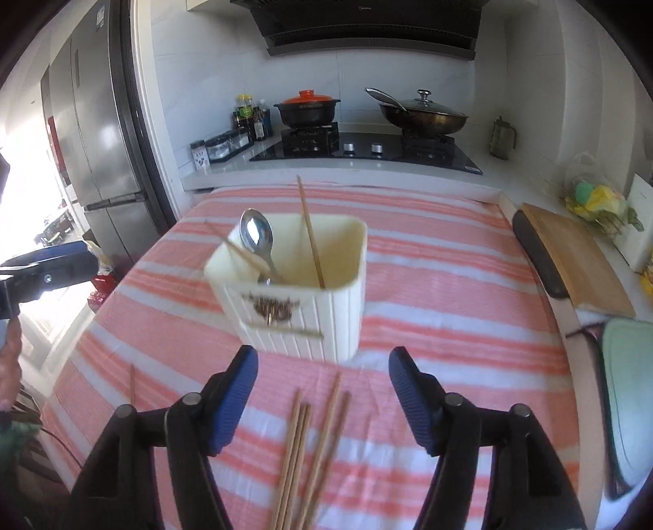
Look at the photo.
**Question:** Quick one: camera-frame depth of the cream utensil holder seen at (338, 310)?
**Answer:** roughly 22.1 centimeters

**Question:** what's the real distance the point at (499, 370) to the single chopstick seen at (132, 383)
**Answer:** roughly 50.9 centimeters

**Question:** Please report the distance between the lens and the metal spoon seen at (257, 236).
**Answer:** roughly 30.6 centimeters

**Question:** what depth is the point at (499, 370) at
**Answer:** roughly 24.8 centimeters

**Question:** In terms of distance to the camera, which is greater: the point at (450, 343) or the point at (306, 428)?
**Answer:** the point at (450, 343)

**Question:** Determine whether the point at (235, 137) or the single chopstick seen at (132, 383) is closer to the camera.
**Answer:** the single chopstick seen at (132, 383)

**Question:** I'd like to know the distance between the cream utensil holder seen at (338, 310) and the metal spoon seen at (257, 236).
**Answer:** roughly 15.2 centimeters

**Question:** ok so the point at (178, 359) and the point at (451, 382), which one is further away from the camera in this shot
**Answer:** the point at (178, 359)

